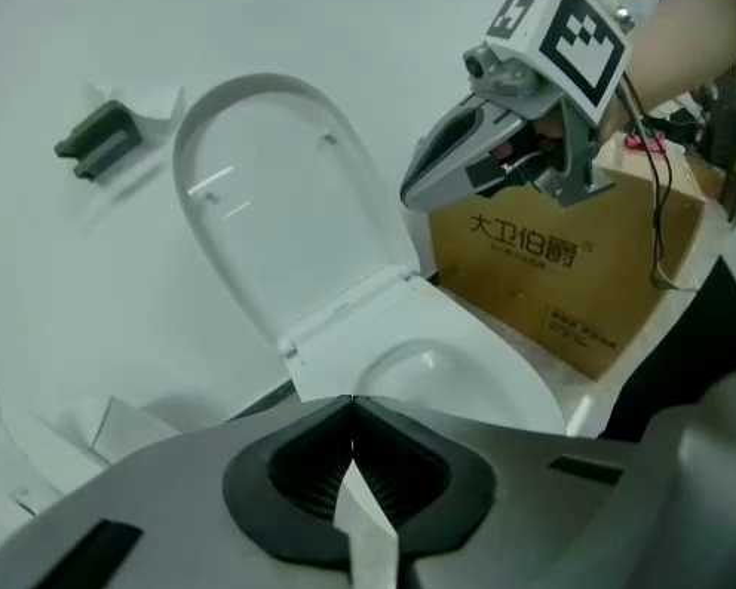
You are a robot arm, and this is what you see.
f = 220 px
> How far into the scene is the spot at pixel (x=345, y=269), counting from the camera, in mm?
501 mm
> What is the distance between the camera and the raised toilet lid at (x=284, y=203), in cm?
39.3 cm
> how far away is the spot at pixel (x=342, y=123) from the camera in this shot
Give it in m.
0.369 m
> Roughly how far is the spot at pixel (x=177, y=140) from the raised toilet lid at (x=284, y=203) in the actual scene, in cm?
22.3 cm
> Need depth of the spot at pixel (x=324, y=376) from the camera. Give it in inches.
15.3 in
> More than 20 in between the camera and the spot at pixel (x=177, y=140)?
no
